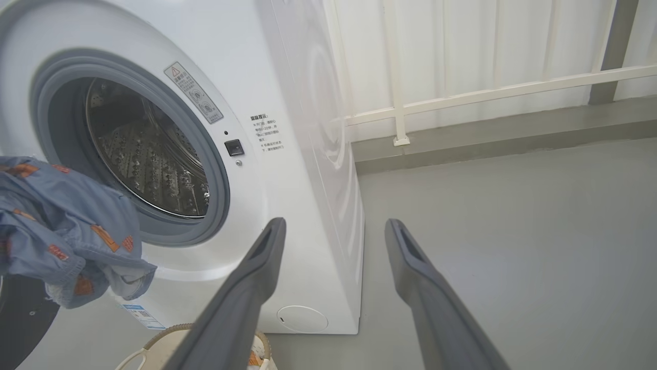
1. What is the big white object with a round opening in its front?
A front-loading washing machine
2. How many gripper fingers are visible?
Two
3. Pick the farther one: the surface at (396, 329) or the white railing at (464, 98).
The white railing at (464, 98).
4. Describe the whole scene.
A white front-loading machine stands open on a smooth grey floor, with a bluish-grey patterned cloth in front of it and a woven basket below. Two dark gripper fingers reach in from the bottom of the view. Behind the floor area is a low grey ledge with a white railing and pale panels.
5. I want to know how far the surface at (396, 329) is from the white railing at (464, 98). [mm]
1008 millimeters.
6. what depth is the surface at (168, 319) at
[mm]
624 millimeters.
